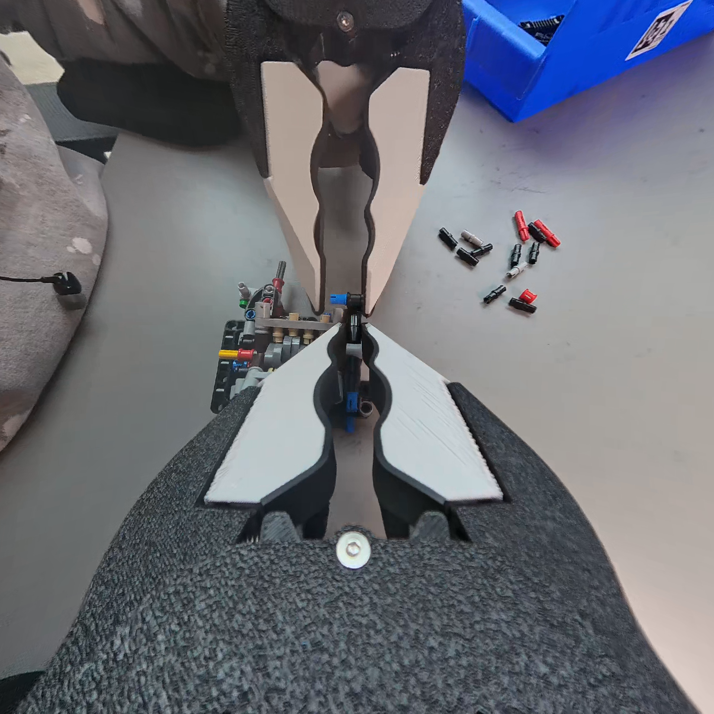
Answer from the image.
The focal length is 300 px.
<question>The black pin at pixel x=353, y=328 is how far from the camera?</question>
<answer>14.4 cm.</answer>
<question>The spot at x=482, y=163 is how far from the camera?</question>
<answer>23.7 cm.</answer>
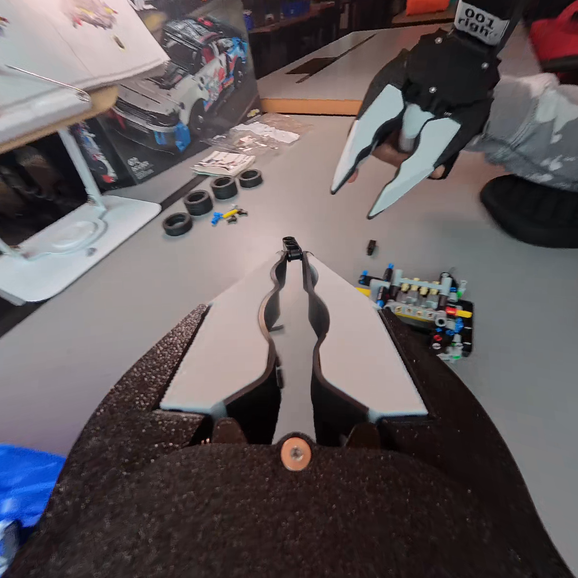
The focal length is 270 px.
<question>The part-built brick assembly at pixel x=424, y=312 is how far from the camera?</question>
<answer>21.6 cm.</answer>
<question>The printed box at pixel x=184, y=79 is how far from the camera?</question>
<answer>50.9 cm.</answer>
